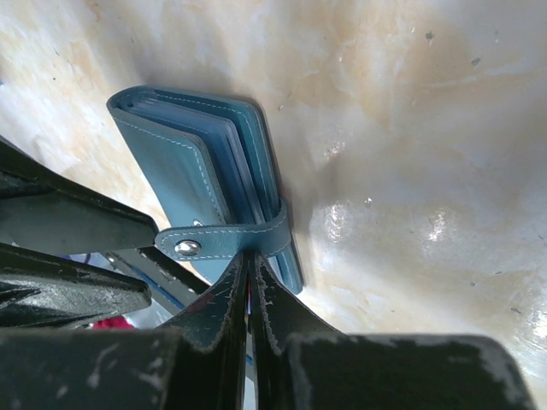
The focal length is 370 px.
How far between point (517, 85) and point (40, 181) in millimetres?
139

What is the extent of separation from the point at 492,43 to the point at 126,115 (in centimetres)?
12.7

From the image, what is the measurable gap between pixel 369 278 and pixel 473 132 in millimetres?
76

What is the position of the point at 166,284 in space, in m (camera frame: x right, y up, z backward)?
(-0.113, -0.083, -0.385)

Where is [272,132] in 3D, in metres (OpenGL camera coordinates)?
(-0.001, 0.025, -0.129)

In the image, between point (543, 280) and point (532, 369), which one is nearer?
point (543, 280)

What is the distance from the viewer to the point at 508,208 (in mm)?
91

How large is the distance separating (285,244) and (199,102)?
6.2 cm

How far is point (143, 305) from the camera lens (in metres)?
0.129

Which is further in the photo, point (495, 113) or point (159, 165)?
point (159, 165)

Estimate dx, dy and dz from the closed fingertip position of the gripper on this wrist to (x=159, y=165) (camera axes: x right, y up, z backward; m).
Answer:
(-0.038, 0.038, -0.004)

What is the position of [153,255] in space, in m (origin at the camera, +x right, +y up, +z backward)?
(-0.119, -0.050, -0.359)

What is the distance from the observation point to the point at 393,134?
0.098m

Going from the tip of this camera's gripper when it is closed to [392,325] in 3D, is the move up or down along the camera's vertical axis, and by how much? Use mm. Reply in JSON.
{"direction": "down", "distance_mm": 29}

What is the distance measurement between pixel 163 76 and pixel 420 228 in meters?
0.114

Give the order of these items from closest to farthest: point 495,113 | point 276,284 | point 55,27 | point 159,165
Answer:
1. point 495,113
2. point 276,284
3. point 159,165
4. point 55,27

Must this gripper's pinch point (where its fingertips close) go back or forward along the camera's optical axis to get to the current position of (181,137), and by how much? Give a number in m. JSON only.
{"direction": "back", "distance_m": 0.025}

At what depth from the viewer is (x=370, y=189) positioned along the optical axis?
0.381ft

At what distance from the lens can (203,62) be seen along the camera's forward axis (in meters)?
0.129

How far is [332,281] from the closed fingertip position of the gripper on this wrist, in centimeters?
4.2

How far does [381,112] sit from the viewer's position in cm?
9.6

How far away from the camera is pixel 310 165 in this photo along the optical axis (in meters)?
0.126

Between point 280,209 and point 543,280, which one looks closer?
point 543,280

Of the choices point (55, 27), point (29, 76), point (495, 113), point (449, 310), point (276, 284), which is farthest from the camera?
point (29, 76)

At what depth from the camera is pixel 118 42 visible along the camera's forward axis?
155 millimetres

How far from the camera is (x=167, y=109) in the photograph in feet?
0.468

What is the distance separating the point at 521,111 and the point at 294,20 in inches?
2.23
